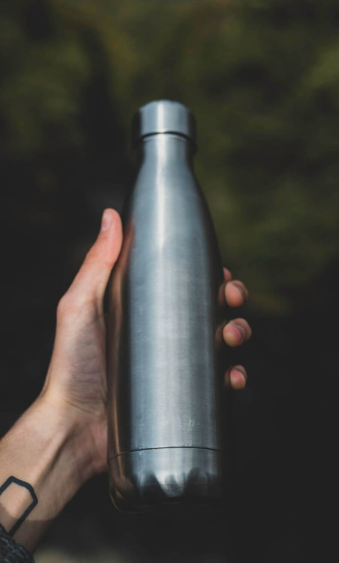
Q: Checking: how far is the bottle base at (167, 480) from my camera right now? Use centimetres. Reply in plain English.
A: The camera sees the bottle base at (167, 480) at a depth of 48.1 cm.
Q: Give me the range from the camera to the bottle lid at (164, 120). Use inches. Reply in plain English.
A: From the lens, the bottle lid at (164, 120) is about 21.7 in away.
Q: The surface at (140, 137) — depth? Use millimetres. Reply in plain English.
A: In camera coordinates, the surface at (140, 137) has a depth of 558 mm.
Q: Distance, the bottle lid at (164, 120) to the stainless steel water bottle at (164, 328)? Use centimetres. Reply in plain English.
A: A string stretched from the bottle lid at (164, 120) to the stainless steel water bottle at (164, 328) would measure 14.6 cm.
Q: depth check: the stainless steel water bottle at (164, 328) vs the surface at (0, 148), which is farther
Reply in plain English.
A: Of the stainless steel water bottle at (164, 328) and the surface at (0, 148), the more remote from the camera is the surface at (0, 148).
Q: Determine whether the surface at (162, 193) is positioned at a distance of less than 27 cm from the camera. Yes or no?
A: no
